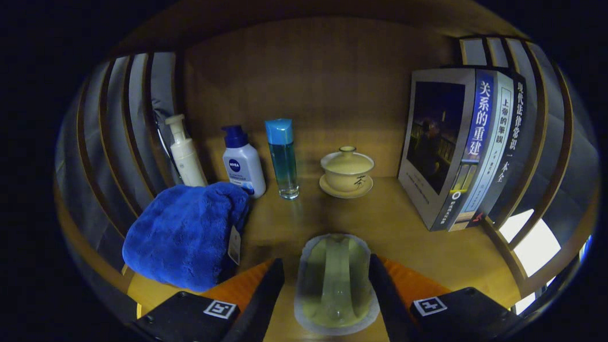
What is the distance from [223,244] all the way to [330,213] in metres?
0.165

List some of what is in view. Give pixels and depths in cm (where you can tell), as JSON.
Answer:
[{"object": "dark blue cap", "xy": [235, 137], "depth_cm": 27.6}, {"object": "slatted side wall", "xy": [552, 145]}, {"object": "wooden countertop", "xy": [413, 231], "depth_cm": 21.7}, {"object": "light blue cap", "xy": [280, 132], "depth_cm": 25.3}]

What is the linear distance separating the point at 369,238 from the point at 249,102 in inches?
12.72

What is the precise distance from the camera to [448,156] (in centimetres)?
17.8

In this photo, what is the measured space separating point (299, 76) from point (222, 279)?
34.7 cm

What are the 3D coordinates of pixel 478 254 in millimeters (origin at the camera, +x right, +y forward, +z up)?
(233, 146, -124)

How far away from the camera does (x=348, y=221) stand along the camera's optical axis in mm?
254

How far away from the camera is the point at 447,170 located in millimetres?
180

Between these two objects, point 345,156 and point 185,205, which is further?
point 345,156

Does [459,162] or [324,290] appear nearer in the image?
[324,290]

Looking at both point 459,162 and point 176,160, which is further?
point 176,160

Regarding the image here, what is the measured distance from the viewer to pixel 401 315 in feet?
0.173

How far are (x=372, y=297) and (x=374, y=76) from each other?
35.4cm

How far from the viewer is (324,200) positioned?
1.008ft

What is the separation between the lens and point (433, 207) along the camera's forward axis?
0.208 meters

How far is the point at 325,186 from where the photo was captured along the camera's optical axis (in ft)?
1.024

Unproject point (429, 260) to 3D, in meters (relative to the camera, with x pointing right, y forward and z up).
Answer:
(0.149, 0.165, -0.123)

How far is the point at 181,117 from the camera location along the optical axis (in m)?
0.264
